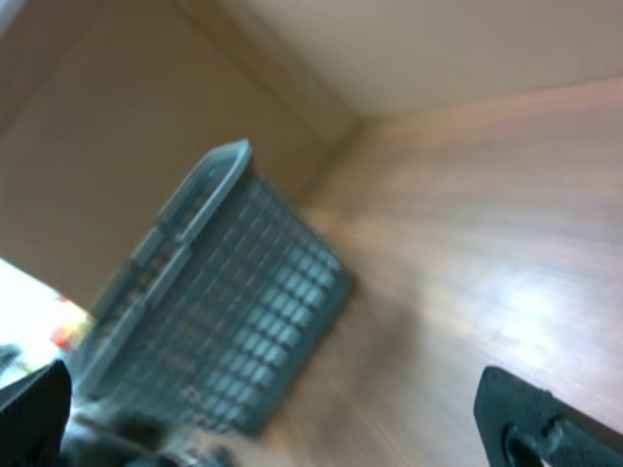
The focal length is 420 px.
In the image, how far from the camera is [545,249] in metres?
0.480

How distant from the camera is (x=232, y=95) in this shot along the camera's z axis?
0.991m

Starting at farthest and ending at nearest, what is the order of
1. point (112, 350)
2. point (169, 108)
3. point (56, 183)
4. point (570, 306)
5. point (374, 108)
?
point (374, 108) > point (169, 108) > point (56, 183) > point (112, 350) > point (570, 306)

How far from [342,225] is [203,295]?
1.163 feet

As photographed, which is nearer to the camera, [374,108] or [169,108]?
[169,108]

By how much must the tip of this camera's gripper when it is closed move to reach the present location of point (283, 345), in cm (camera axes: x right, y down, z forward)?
(-3.5, 13.7, 54.9)

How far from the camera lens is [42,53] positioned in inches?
32.08

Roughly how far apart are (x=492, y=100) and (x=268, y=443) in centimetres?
64.6

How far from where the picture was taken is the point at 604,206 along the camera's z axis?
1.520 feet

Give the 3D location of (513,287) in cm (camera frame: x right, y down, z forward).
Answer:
(21.9, 5.9, 48.0)

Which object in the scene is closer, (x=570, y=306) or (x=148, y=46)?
(x=570, y=306)

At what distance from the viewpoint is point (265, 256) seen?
1.983 ft

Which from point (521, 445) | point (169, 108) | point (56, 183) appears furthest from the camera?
point (169, 108)

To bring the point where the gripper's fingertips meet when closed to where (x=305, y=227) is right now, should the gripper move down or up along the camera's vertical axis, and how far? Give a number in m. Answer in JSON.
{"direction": "up", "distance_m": 0.044}

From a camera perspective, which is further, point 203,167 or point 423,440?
point 203,167

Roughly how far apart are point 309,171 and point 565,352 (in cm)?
76.9

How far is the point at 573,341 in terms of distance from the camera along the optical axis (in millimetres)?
402

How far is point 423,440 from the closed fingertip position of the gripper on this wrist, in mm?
411

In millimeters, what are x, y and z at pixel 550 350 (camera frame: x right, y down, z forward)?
(222, 109, 411)

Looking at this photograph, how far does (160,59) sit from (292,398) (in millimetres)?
762

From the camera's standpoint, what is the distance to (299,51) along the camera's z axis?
99.2cm

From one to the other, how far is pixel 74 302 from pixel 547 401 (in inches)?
40.20

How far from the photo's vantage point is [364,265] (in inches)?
27.73

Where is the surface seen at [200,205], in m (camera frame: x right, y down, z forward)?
(-0.215, -0.054, 0.797)

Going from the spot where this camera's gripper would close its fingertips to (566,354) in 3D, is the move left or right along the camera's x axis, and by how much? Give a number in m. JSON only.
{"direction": "right", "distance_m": 0.237}

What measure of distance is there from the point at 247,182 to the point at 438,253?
0.916 feet

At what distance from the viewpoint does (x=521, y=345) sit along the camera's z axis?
433mm
